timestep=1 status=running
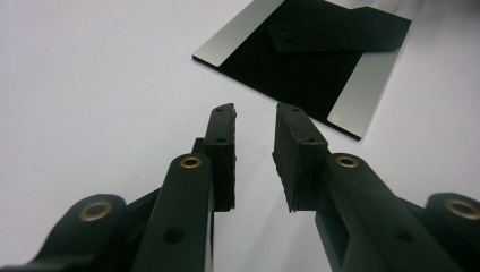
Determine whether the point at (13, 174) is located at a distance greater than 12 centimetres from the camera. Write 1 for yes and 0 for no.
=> 1
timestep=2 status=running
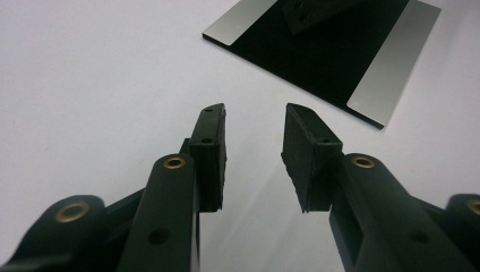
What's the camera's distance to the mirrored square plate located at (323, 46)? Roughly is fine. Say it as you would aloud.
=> Twenty-one centimetres
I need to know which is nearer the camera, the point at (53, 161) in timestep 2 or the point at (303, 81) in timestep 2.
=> The point at (53, 161) in timestep 2
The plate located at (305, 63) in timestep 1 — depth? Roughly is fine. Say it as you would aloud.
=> Twenty-three centimetres
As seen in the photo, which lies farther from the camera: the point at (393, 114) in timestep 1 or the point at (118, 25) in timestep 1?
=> The point at (118, 25) in timestep 1
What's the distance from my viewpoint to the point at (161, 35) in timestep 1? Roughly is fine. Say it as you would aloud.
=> Twenty-four centimetres
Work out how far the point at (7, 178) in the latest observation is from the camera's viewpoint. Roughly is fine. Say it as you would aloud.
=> Fifteen centimetres
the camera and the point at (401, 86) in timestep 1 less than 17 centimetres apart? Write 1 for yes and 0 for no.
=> 0
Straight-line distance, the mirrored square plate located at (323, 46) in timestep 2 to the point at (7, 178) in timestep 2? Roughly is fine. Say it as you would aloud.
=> Twenty-four centimetres
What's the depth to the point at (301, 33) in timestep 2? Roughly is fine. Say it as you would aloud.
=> Twenty-one centimetres
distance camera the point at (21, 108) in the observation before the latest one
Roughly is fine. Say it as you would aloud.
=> Nineteen centimetres
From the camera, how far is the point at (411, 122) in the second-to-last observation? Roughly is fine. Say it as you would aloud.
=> Twenty centimetres
